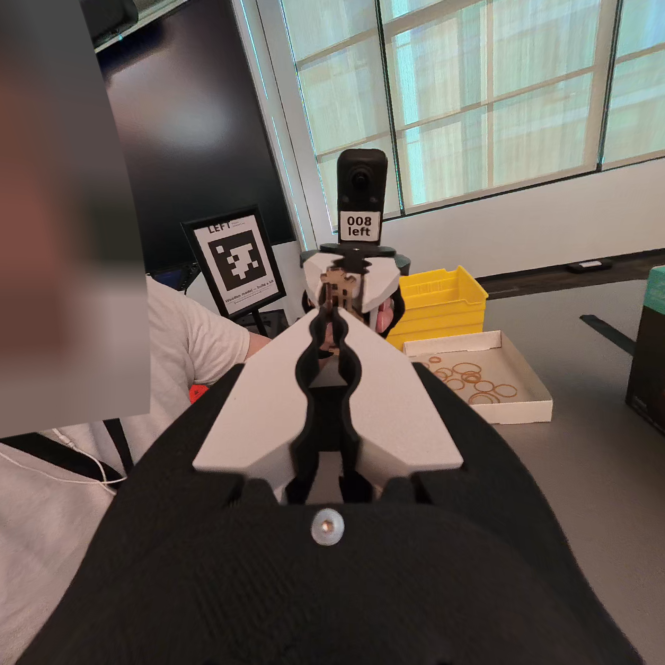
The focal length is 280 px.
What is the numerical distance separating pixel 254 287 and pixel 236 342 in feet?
1.675

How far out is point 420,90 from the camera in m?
2.263

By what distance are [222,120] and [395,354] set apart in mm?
1585

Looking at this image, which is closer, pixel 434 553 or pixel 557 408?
pixel 434 553

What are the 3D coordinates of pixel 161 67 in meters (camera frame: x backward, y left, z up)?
(-1.209, 0.742, 1.147)

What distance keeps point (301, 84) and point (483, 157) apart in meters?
1.680

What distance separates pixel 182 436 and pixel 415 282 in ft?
2.176

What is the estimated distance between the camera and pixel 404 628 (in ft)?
0.129

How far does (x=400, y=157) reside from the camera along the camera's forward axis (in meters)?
2.486

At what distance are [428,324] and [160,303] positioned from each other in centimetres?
43.6

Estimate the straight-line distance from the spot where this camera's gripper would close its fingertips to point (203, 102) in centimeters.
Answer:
158.3

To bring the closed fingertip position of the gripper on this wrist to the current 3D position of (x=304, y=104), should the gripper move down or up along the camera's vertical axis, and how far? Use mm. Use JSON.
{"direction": "up", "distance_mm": 1962}

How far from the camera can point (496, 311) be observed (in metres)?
0.622

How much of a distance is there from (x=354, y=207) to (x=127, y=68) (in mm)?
1701

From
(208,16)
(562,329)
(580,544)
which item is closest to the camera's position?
(580,544)

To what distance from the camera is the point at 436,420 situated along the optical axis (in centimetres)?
7.5

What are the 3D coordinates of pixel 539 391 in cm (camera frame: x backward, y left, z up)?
(-36.4, -27.0, -7.7)

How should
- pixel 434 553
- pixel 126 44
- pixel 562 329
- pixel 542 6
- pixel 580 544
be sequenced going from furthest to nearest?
1. pixel 542 6
2. pixel 126 44
3. pixel 562 329
4. pixel 580 544
5. pixel 434 553

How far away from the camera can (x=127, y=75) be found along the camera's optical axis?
1.246 m

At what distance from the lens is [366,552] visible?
0.154 ft

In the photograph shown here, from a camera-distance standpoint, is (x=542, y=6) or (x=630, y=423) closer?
(x=630, y=423)

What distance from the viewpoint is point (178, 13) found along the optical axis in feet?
3.663

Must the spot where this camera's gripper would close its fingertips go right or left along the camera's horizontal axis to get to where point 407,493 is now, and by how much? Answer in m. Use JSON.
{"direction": "right", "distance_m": 0.017}

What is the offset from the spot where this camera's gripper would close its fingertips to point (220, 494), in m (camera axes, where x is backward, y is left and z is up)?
(0.094, 0.022, -0.047)

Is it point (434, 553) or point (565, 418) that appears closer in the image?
point (434, 553)

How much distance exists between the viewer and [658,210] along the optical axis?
88.03 inches

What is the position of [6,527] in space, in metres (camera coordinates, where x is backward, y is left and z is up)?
(-0.221, 0.259, -0.155)
